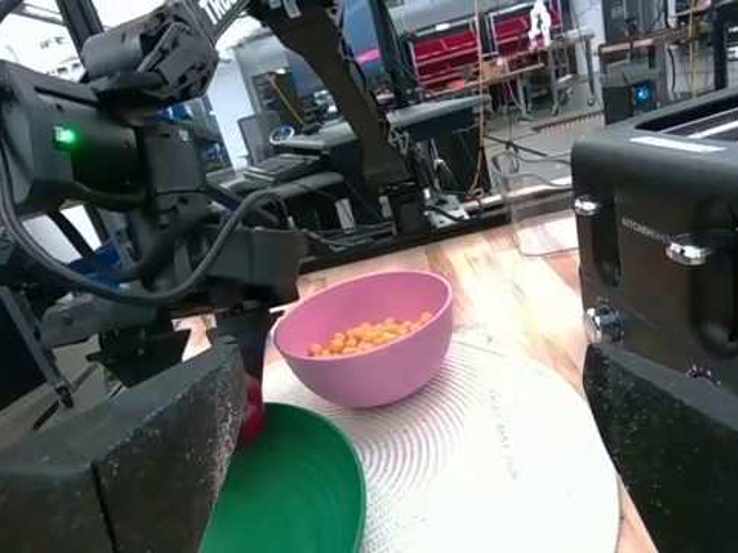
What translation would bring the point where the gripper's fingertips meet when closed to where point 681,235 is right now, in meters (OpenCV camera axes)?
(0.155, -0.041, 0.154)

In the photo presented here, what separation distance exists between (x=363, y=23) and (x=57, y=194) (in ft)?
3.919

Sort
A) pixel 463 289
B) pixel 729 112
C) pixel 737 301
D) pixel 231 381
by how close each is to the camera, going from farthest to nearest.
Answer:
1. pixel 463 289
2. pixel 729 112
3. pixel 737 301
4. pixel 231 381

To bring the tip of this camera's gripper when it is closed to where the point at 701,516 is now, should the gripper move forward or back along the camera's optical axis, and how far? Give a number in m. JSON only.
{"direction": "back", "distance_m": 0.031}

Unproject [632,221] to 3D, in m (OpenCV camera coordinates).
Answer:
(0.170, -0.035, 0.321)

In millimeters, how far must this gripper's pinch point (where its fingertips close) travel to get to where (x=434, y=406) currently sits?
292

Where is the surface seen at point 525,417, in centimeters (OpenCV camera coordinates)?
(11.0, 9.9, 35.1)

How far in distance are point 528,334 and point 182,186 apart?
1.048ft

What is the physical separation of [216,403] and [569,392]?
0.324 m

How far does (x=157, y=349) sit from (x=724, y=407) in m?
0.280

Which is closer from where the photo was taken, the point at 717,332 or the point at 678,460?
the point at 678,460

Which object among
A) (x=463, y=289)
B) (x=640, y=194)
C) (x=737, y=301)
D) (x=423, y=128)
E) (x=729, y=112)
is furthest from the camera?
(x=423, y=128)

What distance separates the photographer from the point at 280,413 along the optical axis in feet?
1.196

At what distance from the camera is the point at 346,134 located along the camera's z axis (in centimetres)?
130.5

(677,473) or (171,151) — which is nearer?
(677,473)

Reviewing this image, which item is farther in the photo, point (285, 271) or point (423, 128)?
point (423, 128)

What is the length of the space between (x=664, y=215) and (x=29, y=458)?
31.4 centimetres

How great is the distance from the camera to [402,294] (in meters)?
0.476

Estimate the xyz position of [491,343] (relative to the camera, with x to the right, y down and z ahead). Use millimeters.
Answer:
(110, 60, 451)

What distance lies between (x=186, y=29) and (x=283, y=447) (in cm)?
28.5

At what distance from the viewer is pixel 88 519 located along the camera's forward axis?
0.197ft

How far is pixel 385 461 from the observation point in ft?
1.137

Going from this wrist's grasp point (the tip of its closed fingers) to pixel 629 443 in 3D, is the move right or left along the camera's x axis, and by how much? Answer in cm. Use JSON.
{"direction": "right", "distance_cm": 4.0}

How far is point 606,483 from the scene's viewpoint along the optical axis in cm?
28.5

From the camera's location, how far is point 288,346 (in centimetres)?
42.8

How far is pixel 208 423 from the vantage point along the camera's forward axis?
3.67 inches

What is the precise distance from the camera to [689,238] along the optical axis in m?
0.259
